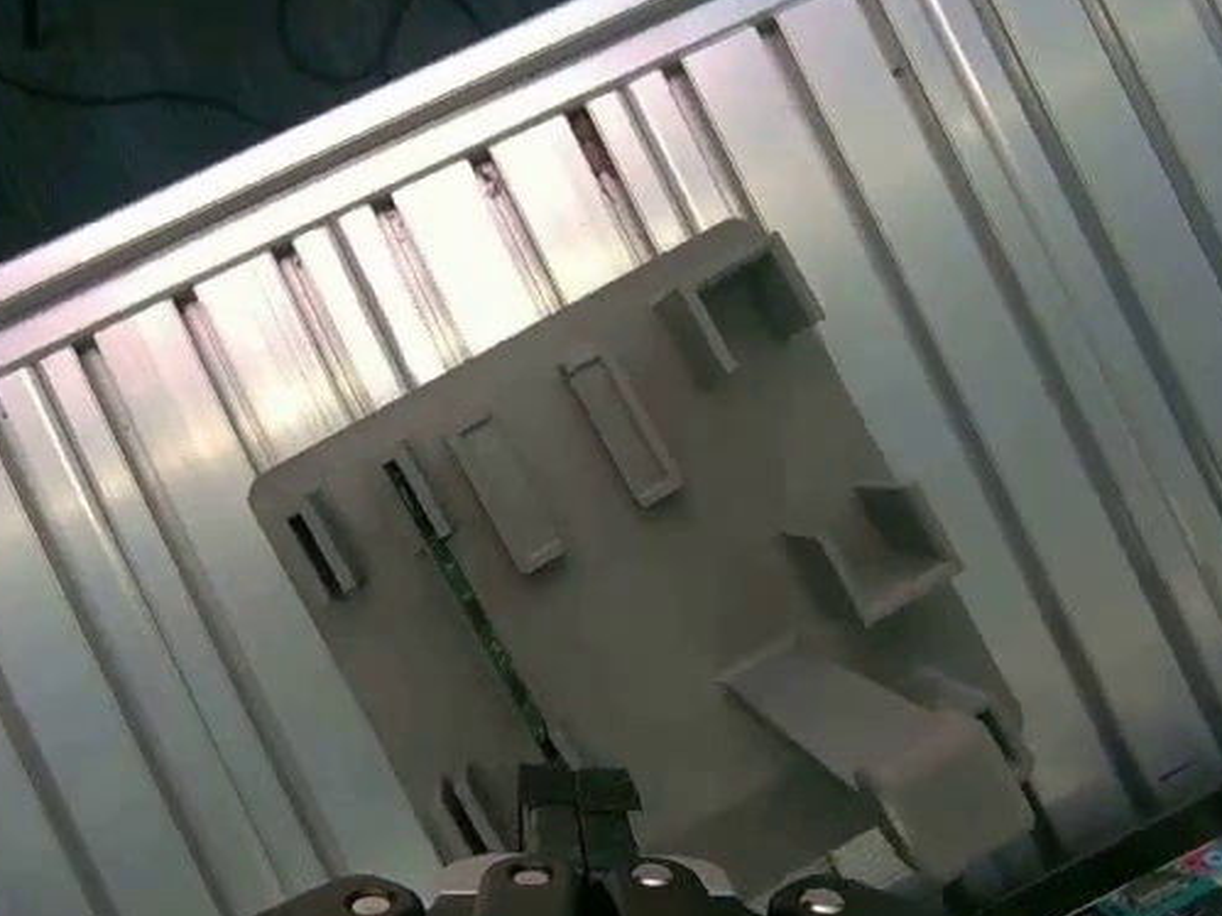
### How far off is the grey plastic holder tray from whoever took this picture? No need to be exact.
approximately 346 millimetres

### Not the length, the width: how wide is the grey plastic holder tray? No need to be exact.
approximately 201 millimetres

